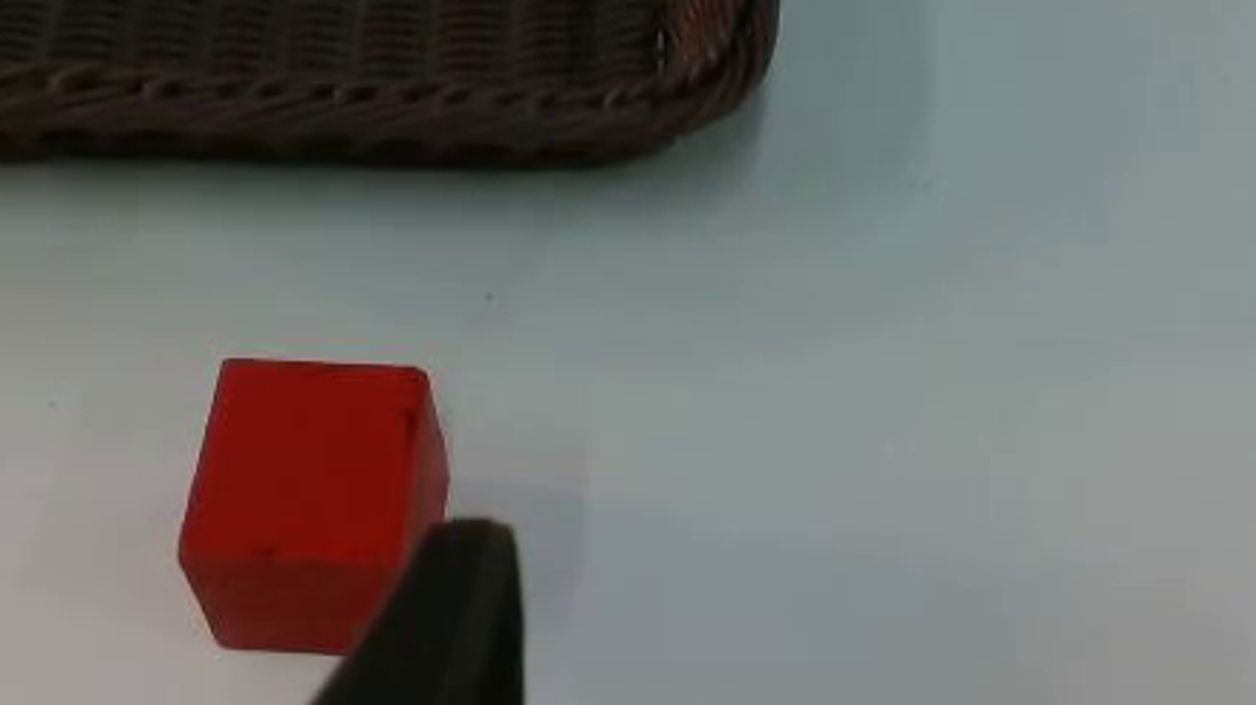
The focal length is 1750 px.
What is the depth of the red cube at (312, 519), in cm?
40.4
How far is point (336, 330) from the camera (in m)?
0.468
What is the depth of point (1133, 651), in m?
0.401
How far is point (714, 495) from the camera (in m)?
0.432
